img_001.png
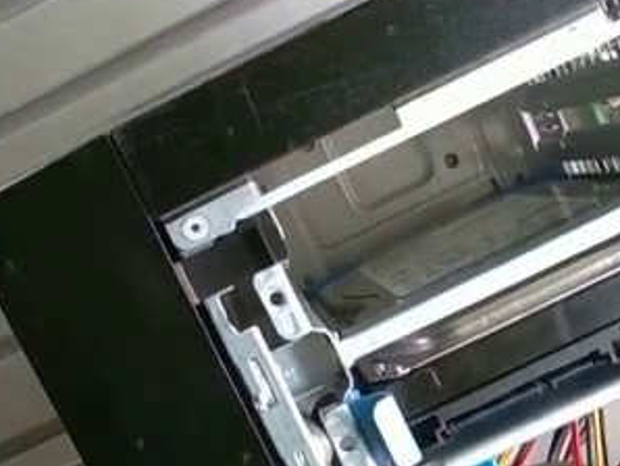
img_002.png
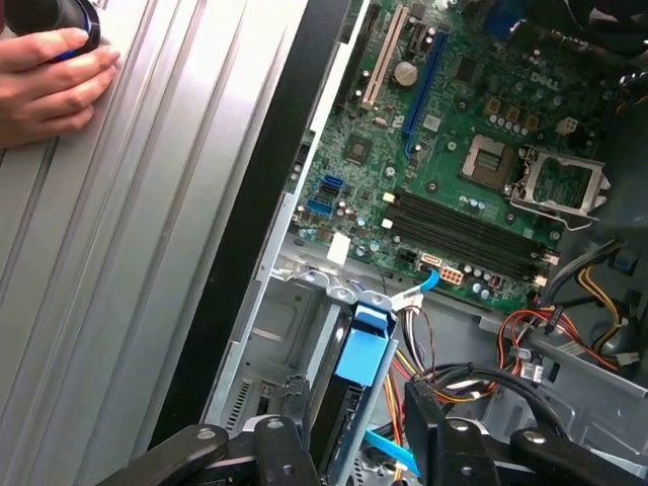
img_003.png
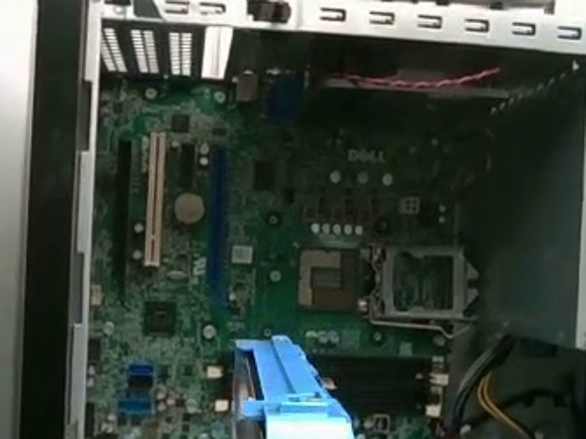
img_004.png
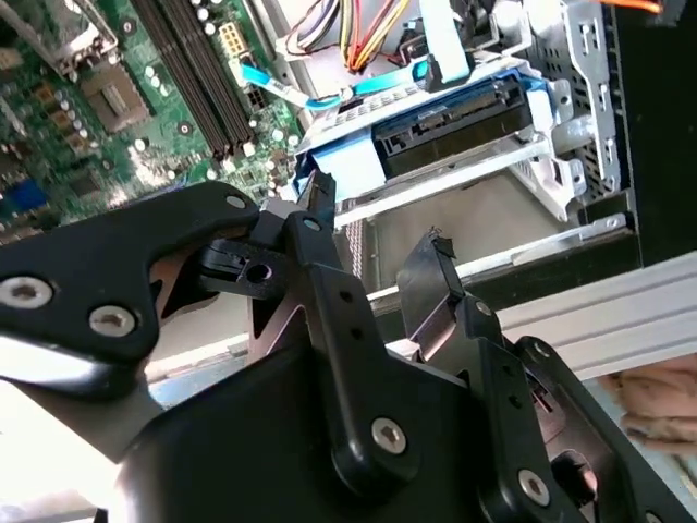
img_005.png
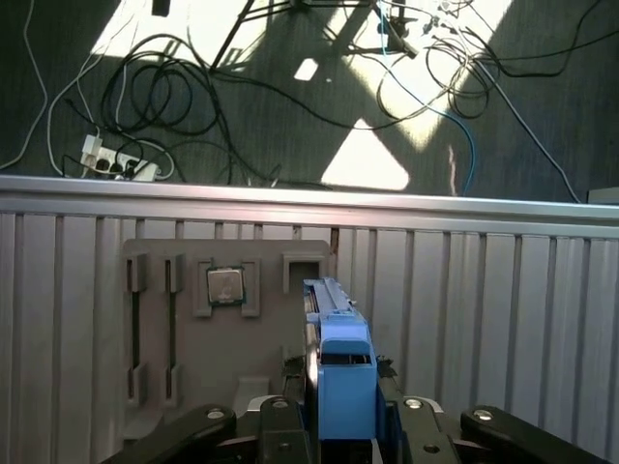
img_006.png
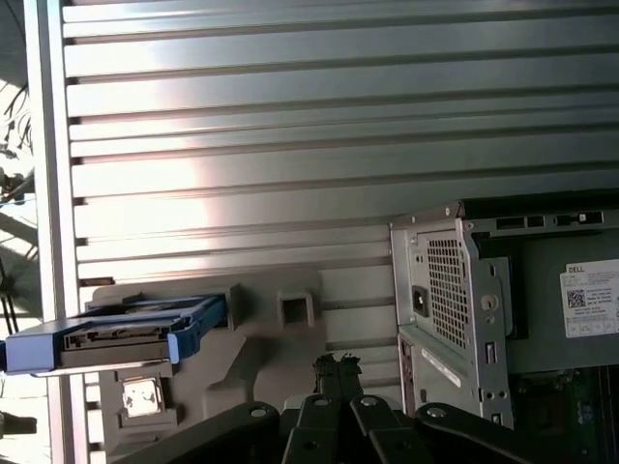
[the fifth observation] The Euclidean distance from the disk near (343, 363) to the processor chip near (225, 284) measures 10.0 inches.
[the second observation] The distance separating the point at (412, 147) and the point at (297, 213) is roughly 4.4 inches.
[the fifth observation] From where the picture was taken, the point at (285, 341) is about 15.3 inches away.
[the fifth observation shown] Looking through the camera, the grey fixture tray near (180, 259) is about 14.5 inches away.
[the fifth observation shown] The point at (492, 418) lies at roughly 4.1 inches from the camera.
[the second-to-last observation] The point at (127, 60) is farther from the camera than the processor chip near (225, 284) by 31.7 inches.
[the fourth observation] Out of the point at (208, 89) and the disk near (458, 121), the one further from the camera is the point at (208, 89).
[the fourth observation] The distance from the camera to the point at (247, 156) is 13.2 inches.
